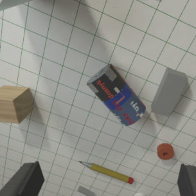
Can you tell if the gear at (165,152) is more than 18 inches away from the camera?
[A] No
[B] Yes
A
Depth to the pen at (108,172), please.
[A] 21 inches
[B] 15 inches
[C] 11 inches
C
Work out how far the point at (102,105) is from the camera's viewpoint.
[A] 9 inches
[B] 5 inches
A
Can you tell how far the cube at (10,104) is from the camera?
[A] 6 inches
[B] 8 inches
B
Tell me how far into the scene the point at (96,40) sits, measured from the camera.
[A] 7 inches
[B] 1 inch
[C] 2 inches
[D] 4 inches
A
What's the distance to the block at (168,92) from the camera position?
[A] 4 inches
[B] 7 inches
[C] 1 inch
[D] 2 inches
B
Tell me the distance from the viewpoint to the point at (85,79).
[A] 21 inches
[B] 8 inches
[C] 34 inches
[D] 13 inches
B
